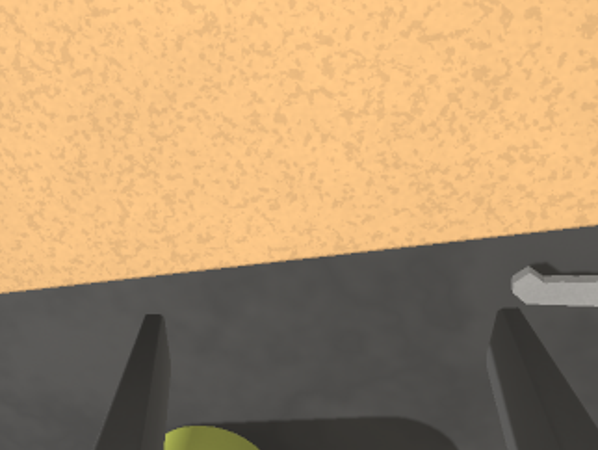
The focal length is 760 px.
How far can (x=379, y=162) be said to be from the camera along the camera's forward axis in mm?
83

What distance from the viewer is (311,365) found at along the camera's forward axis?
18.5 centimetres

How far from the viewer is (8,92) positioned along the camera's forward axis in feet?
0.273

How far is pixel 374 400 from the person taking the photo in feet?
0.622

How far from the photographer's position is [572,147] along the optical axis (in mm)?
80

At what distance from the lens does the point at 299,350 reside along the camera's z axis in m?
0.183
